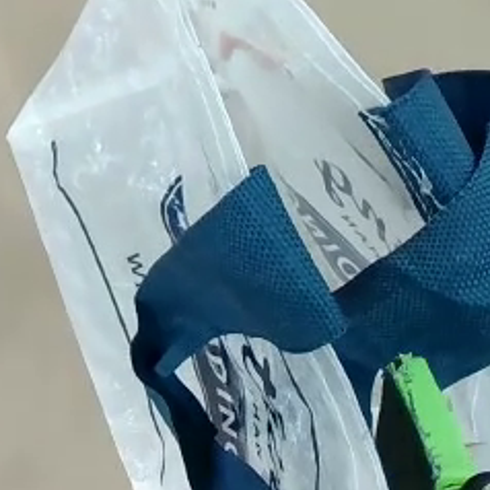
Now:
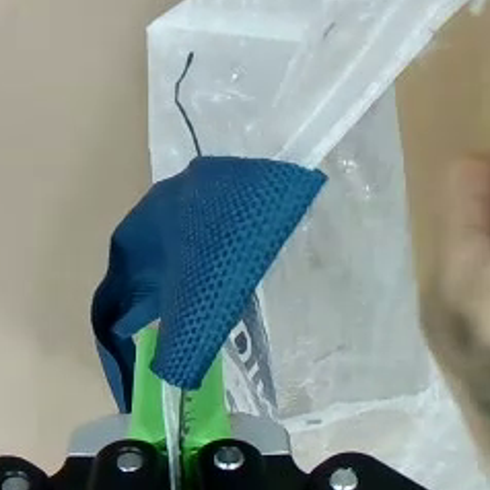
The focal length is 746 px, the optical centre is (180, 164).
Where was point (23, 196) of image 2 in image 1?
out of view
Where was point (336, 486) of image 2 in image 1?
on the gripper
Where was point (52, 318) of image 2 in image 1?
out of view
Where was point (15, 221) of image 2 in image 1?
out of view
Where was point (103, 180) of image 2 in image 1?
out of view
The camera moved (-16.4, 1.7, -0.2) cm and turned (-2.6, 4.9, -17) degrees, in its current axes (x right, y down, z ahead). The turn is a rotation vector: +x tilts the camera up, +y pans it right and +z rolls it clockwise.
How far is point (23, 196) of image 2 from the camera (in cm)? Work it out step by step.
Same point in image 1: out of view, so can't triangulate
Estimated depth ≈ 38.6 cm
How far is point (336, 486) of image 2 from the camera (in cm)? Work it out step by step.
Same point in image 1: it moves with the camera, so can't triangulate
Estimated depth ≈ 9.9 cm
